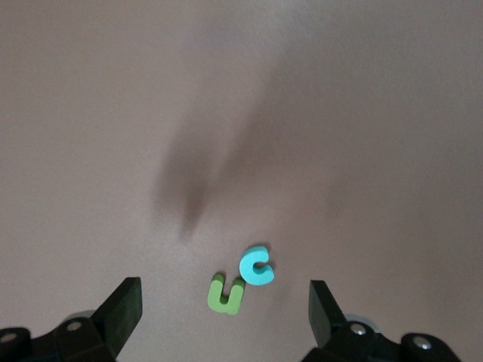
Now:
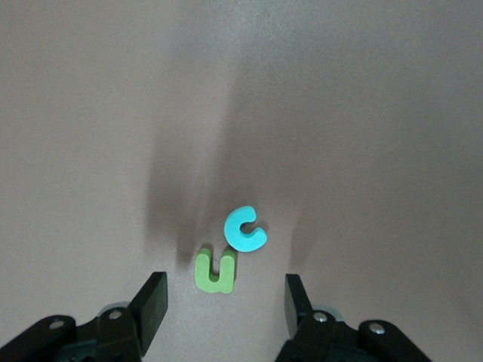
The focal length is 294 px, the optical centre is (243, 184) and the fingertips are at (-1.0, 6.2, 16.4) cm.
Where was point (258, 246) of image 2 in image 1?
[265, 282]
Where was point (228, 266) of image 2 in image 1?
[237, 294]
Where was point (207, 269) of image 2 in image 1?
[219, 293]
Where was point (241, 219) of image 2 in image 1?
[255, 258]
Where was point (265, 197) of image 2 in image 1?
[278, 241]
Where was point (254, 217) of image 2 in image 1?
[267, 258]
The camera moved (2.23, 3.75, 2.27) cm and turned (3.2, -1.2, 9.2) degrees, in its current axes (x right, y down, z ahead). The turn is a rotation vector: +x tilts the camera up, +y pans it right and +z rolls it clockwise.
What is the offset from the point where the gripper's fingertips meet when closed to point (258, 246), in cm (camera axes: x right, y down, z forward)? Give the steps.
Same point in image 1: (265, 282)
Lens distortion: small
With the camera's turn undone = (265, 282) rotated by (-3.2, 1.2, -9.2) degrees = (289, 295)
Disparity in y = 295 - 246 = 49 px
Pixels from centre = 295 - 184 = 111 px
Depth = (focal length * move down - pixels from centre * move ahead) / disparity = (294 * 3.75 - 111 * 2.27) / 49 = (1102.5 - 251.97) / 49 = 850.53 / 49 = 17.4 cm
Right of the camera = (x - centre x) * depth / focal length = (258 - 243) * 17.4 / 294 = 0.9 cm
Down from the camera = (y - centre y) * depth / focal length = (246 - 184) * 17.4 / 294 = 3.7 cm
Offset = (right, down, depth) - fingertips = (0.9, 3.7, 17.4) - (-1.0, 6.2, 16.4) = (1.9, -2.5, 1.0) cm
If I closed now, would that point be between the fingertips? no
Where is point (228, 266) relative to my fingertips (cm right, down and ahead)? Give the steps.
Same point in image 1: (237, 294)
Lens distortion: small
With the camera's turn undone = (237, 294) rotated by (-3.2, 1.2, -9.2) degrees = (262, 312)
Disparity in y = 312 - 266 = 46 px
Pixels from centre = 312 - 184 = 128 px
Depth = (focal length * move down - pixels from centre * move ahead) / disparity = (294 * 3.75 - 128 * 2.27) / 46 = (1102.5 - 290.56) / 46 = 811.94 / 46 = 17.7 cm
Right of the camera = (x - centre x) * depth / focal length = (228 - 243) * 17.7 / 294 = -0.9 cm
Down from the camera = (y - centre y) * depth / focal length = (266 - 184) * 17.7 / 294 = 4.9 cm
Offset = (right, down, depth) - fingertips = (-0.9, 4.9, 17.7) - (-1.0, 6.2, 16.4) = (0.1, -1.3, 1.3) cm
If I closed now, would that point be between the fingertips? maybe
